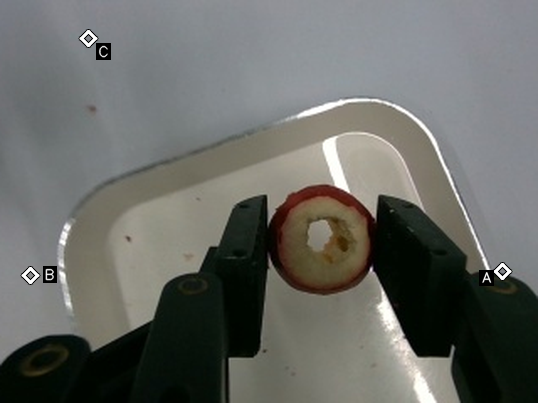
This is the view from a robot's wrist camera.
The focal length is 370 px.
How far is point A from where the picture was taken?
14.1 centimetres
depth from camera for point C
17.7 centimetres
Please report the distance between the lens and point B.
16.4 centimetres
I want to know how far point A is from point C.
21.1 centimetres
